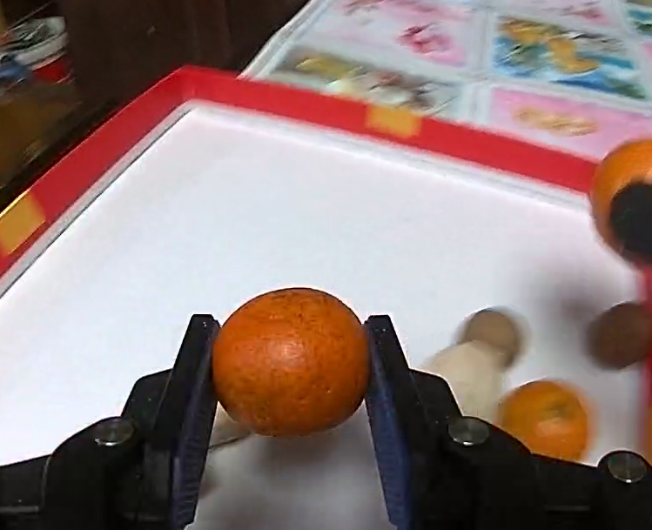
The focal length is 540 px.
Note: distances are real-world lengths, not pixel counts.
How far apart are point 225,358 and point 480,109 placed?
10.58 inches

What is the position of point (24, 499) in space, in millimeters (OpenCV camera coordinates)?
(-44, 37, 66)

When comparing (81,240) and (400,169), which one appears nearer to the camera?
(81,240)

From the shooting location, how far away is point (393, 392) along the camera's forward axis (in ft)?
0.314

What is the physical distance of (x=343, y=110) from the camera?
0.261m

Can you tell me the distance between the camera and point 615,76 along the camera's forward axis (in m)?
0.350

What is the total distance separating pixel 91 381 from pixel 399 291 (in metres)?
0.119

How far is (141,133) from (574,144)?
0.809 ft

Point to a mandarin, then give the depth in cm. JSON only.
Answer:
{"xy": [291, 359], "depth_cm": 10.0}

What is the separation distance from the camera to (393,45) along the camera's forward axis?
37.5cm

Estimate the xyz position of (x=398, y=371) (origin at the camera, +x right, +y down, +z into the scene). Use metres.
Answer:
(0.014, 0.021, 0.102)

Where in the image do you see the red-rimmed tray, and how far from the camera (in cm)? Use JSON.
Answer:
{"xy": [470, 140], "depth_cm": 24.6}

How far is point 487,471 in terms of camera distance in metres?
0.074

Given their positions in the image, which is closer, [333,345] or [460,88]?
[333,345]

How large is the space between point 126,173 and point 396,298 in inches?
5.77

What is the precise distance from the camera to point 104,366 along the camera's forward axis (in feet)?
0.587

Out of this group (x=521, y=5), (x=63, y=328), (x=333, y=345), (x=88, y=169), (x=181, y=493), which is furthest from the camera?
(x=521, y=5)

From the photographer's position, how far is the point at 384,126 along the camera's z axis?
258 millimetres

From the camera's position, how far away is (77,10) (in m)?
1.373
